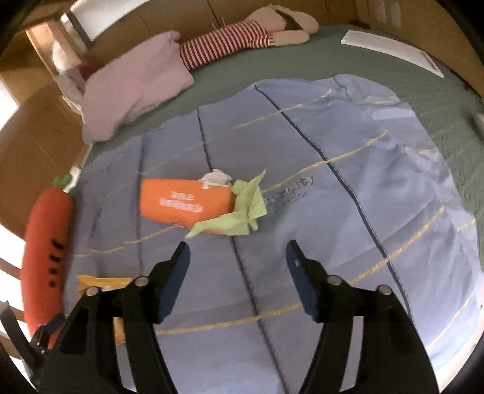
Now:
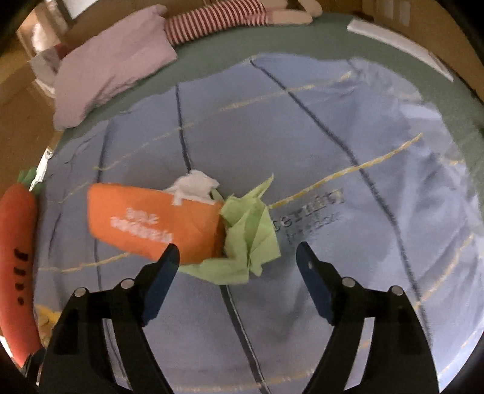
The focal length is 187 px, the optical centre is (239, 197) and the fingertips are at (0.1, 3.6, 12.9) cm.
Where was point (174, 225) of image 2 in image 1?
[204, 201]
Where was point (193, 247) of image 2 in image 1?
[215, 212]
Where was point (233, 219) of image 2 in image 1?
[238, 192]
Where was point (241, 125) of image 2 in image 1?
[247, 139]
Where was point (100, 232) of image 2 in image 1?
[150, 211]
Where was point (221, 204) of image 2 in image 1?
[232, 186]
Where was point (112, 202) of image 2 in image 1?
[161, 189]
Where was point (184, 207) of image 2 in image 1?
[210, 190]
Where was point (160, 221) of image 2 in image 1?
[194, 198]
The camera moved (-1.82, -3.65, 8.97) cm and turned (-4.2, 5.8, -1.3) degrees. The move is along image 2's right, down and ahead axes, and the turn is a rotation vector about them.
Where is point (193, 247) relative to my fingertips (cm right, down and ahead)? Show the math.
Same point in image 1: (215, 212)
Lens distortion: small
With the camera's turn undone = (215, 212) rotated by (4.2, -5.8, 1.3) degrees = (195, 198)
Parallax in y = 198 - 247 = -49 px
Pixels from centre = 198 - 197 = 1 px
Depth = (focal length * move down - pixels from centre * move ahead) / parallax = (187 * (-3.65) - 1 * 8.97) / (-49) = (-682.55 - 8.97) / (-49) = -691.52 / (-49) = 14.1 cm
Right of the camera ~ -3.6 cm
Down from the camera ~ 4.0 cm
From the fingertips = (right, down, depth) - fingertips = (-3.6, 4.0, 14.1) - (0.1, 3.6, 12.9) = (-3.7, 0.4, 1.2) cm
Between the fingers? maybe
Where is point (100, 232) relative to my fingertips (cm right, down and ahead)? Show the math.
Same point in image 1: (150, 211)
Lens distortion: too large to triangulate
Depth by eye ~ 14.1 cm
Right of the camera ~ -13.4 cm
Down from the camera ~ 3.4 cm
From the fingertips = (right, down, depth) - fingertips = (-13.4, 3.4, 14.1) - (0.1, 3.6, 12.9) = (-13.5, -0.2, 1.2) cm
Between the fingers? no
